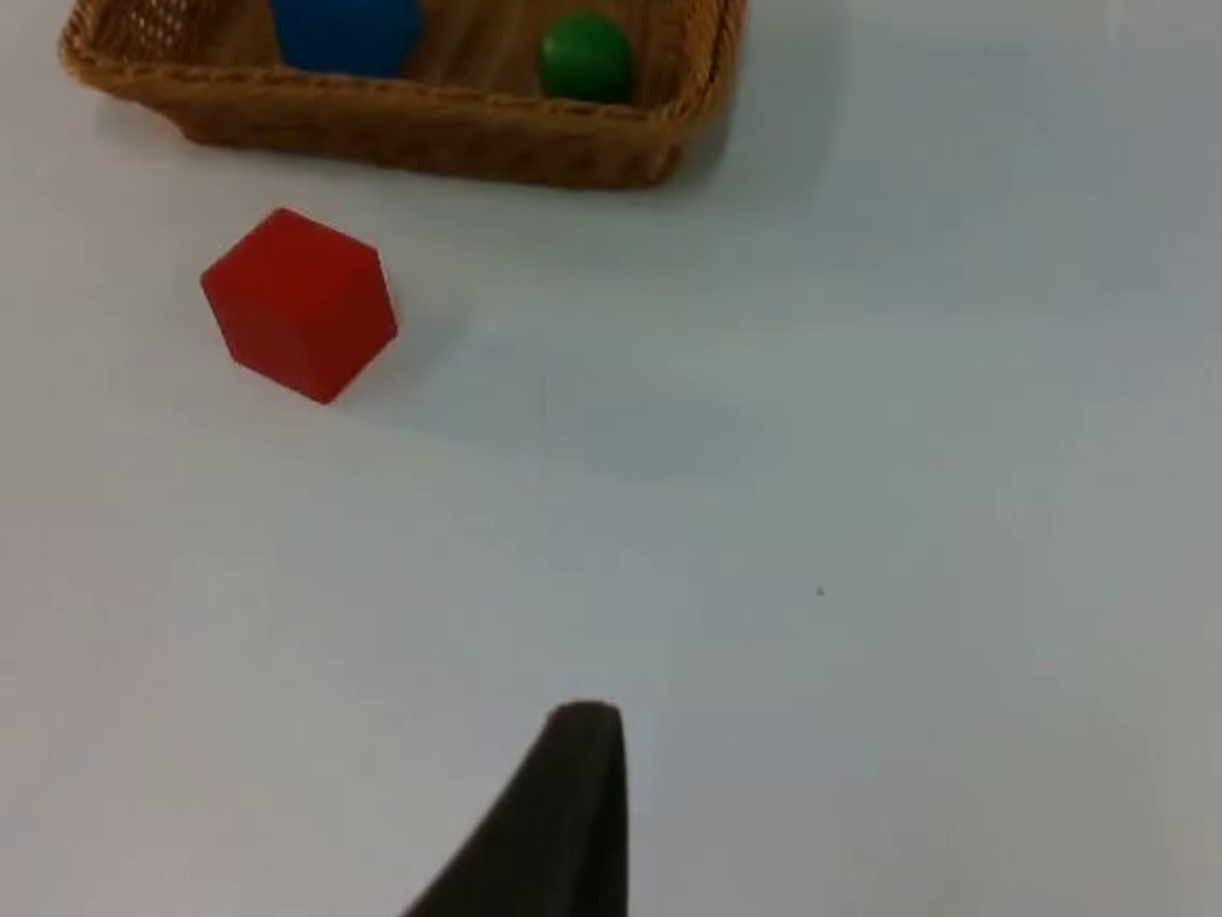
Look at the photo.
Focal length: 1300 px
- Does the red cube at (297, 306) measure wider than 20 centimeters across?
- no
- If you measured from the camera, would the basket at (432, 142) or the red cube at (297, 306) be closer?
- the red cube
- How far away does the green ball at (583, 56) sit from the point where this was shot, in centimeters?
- approximately 59.1 centimeters
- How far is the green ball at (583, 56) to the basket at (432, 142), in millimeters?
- approximately 78 millimeters
